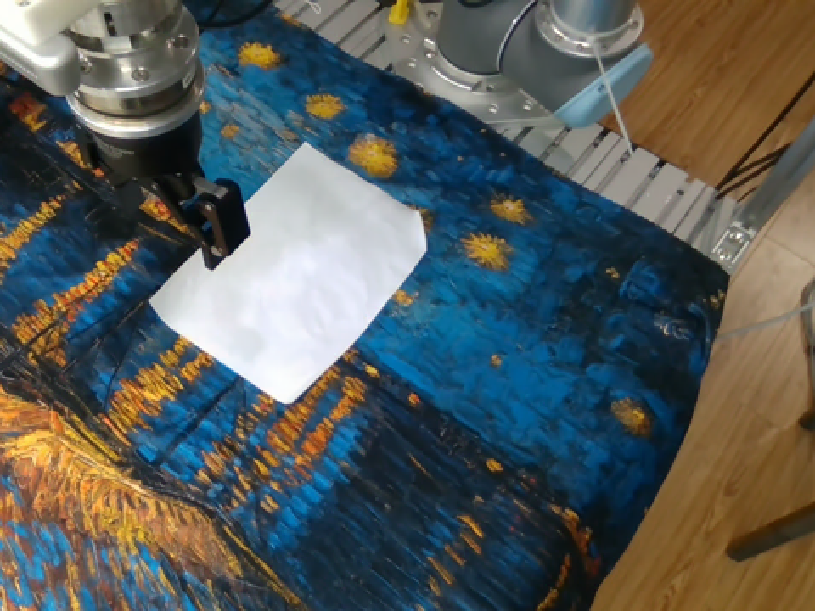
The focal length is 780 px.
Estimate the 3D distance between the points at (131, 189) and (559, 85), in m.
0.504
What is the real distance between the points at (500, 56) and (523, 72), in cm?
3.7
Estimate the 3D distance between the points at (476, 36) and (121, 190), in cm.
51.4
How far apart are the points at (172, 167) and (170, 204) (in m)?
0.043
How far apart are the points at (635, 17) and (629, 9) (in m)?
0.025
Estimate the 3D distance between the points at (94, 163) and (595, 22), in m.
0.520
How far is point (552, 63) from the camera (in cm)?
85.9
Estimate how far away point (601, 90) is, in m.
0.852
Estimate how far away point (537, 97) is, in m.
0.919
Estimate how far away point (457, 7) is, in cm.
93.5
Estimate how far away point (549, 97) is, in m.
0.899
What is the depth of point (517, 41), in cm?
89.9
